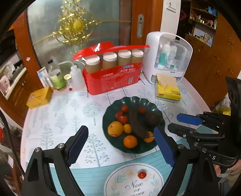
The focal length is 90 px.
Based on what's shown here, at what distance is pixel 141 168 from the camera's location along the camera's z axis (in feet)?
0.805

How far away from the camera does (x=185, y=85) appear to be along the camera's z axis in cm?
51.5

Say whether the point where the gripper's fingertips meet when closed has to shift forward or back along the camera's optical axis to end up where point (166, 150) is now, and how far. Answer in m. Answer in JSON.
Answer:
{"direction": "back", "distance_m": 0.056}

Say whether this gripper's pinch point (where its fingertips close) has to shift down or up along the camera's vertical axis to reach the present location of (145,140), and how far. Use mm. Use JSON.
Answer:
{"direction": "down", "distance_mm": 97}

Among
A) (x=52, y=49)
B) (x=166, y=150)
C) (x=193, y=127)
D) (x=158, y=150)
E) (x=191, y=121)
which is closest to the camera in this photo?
(x=166, y=150)

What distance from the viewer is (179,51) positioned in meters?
0.398

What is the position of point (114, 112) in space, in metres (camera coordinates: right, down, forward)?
(-0.020, 0.041, 0.374)

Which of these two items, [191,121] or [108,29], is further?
[108,29]

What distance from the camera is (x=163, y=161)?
0.257 meters

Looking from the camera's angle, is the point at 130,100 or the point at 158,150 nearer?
the point at 158,150

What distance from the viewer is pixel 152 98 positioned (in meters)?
0.440

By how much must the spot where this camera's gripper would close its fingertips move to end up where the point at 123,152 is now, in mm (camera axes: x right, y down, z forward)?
(10, 139, 154)

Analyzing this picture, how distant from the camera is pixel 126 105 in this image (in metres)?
0.397

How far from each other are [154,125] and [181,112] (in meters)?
0.200

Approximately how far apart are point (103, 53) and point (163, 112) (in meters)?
0.359

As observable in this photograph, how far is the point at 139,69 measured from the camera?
1.388 feet

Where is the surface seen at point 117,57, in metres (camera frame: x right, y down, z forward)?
(-0.010, -0.180, 0.348)

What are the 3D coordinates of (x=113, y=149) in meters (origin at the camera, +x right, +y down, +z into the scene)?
(-0.022, 0.165, 0.291)

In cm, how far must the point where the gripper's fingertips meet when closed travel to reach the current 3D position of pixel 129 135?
21.1

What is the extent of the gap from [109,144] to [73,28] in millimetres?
571

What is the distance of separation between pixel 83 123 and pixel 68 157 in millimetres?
310

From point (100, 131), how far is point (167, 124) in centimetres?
27.4

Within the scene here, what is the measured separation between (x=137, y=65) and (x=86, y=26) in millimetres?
347

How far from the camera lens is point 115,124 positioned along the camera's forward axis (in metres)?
0.298

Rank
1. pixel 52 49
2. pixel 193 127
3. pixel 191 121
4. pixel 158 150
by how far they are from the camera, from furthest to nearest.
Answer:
pixel 52 49 → pixel 193 127 → pixel 158 150 → pixel 191 121

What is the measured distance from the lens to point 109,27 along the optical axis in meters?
0.387

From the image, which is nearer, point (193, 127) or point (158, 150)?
point (158, 150)
